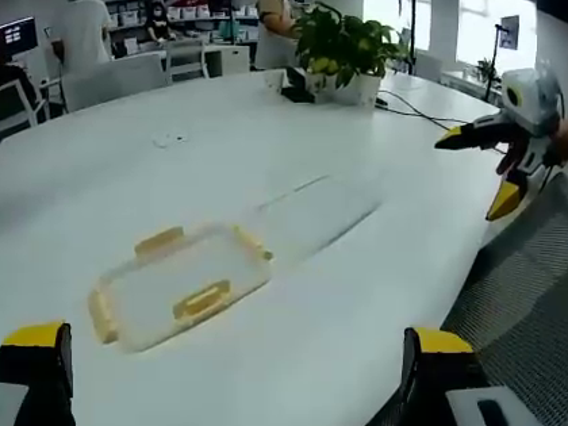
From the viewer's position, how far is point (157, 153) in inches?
20.73

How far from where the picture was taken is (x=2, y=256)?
0.854 ft

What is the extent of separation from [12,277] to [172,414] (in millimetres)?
281

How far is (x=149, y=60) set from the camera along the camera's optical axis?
101.5 cm

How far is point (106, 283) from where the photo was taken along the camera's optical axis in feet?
0.882

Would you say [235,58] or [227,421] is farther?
[235,58]

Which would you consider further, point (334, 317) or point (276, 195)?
point (276, 195)

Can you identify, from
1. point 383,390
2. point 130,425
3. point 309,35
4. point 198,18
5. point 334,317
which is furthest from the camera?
point 198,18

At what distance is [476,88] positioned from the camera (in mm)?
2171

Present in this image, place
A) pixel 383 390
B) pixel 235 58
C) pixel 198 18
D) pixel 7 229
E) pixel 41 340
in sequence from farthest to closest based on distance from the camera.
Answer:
1. pixel 198 18
2. pixel 235 58
3. pixel 7 229
4. pixel 383 390
5. pixel 41 340

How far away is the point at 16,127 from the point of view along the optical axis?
4.459 ft

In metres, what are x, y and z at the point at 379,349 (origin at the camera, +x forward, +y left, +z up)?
(0.240, -0.094, -0.129)

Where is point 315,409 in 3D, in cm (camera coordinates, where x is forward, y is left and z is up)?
(19.4, -3.2, -15.9)

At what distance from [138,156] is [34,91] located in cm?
195.9

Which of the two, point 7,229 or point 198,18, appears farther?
point 198,18

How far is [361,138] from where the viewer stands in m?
0.640

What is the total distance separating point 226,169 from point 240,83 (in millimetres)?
749

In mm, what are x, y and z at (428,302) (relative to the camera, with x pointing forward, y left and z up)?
(285, -166, -101)

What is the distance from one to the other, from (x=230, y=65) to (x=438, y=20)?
3.791m

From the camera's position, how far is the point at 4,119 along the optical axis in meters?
1.270

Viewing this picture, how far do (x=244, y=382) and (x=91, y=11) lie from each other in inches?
107.51

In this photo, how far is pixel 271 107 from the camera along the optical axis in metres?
0.793

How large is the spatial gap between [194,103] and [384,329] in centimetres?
82.8
